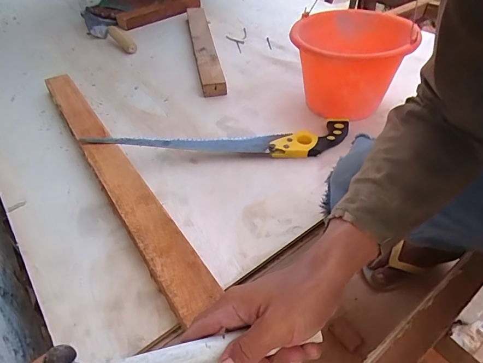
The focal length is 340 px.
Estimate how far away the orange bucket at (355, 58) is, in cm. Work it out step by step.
Opposite edges: (289, 37), (422, 37)
Real span ≈ 27.1 cm
Apparent span = 422 - 289 = 133 px
Distance from the camera = focal length * real span / apparent span = 340 * 27.1 / 133 = 69.3 cm
